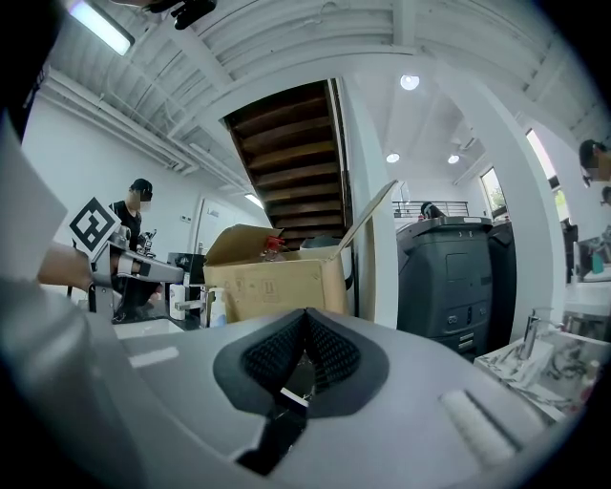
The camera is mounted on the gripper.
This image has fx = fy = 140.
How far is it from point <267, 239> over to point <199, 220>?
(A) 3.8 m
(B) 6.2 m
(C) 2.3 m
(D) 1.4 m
C
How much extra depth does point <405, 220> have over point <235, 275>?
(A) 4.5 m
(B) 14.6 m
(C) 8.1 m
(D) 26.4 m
A
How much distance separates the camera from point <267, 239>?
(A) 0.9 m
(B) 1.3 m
A
